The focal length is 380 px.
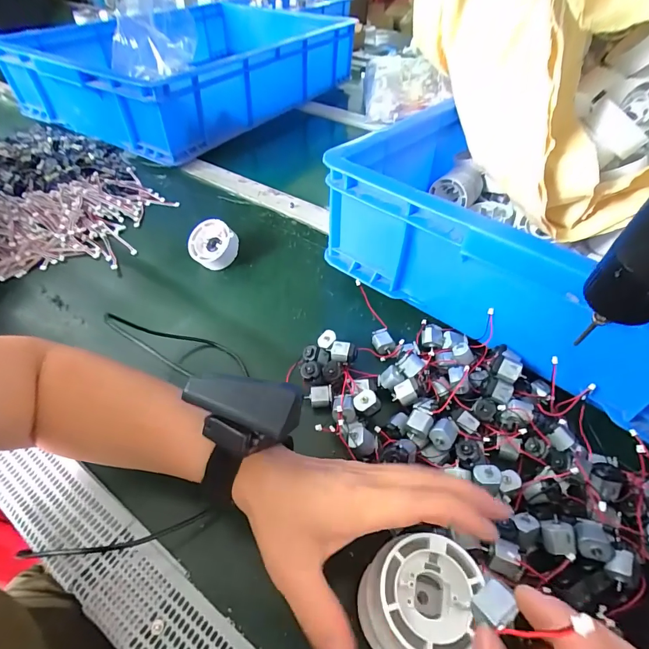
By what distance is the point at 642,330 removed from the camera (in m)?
0.250

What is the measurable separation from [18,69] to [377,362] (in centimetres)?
78.2

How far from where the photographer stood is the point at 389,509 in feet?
0.636

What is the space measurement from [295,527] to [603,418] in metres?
0.275

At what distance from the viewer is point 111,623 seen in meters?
0.248

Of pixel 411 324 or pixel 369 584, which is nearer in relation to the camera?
pixel 369 584

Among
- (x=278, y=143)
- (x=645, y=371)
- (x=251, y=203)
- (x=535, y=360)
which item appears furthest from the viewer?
(x=278, y=143)

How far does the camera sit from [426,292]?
376mm

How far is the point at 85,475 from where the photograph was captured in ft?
1.009

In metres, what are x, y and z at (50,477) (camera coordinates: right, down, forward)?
(-0.220, 0.123, 0.305)

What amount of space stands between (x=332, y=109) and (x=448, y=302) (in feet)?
2.114

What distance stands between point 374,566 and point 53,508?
0.810 ft

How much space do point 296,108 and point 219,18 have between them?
1.387 feet

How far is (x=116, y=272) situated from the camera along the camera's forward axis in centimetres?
46.0

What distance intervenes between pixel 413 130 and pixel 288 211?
0.656ft

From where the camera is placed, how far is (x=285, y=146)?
0.798m

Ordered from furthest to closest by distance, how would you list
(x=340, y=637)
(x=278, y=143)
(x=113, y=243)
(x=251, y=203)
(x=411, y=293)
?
(x=278, y=143), (x=251, y=203), (x=113, y=243), (x=411, y=293), (x=340, y=637)

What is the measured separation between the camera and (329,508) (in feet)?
0.664

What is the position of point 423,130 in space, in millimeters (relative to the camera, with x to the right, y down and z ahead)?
(111, -217, 425)

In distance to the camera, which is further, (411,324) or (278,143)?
(278,143)

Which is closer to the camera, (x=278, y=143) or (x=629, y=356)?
(x=629, y=356)

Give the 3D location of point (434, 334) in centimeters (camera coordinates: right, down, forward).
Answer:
(11.0, 1.0, 37.8)

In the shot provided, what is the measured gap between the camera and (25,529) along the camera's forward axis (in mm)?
281
